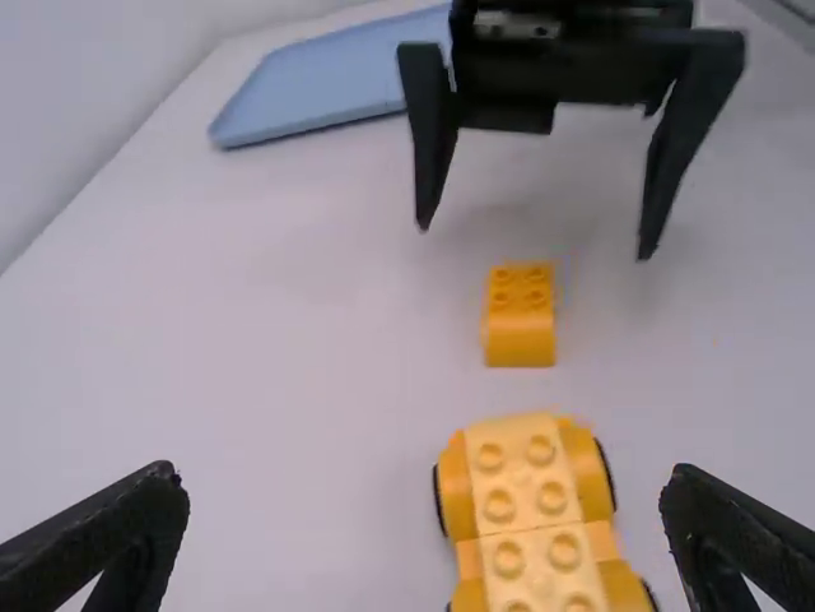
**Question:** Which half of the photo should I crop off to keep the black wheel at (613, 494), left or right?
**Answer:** Left

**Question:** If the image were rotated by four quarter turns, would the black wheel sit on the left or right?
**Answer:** Right

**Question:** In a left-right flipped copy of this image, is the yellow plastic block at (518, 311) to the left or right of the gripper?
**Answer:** Left

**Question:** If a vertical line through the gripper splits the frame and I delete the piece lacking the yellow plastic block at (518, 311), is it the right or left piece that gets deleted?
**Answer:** Left

